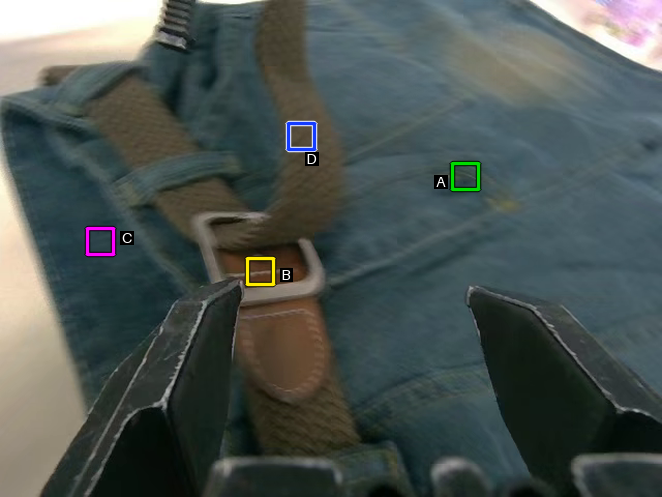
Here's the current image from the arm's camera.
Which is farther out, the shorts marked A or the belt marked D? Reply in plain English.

From the camera's viewpoint, the farther of the shorts marked A and the belt marked D is the shorts.

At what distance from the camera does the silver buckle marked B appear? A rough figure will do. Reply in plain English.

Looking through the camera, the silver buckle marked B is about 14 centimeters away.

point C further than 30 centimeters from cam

no

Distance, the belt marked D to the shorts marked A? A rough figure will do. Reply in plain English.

The belt marked D and the shorts marked A sit about 13 centimeters from each other.

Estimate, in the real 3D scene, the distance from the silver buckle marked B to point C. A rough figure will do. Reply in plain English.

The 3D distance between the silver buckle marked B and point C comes to 7 centimeters.

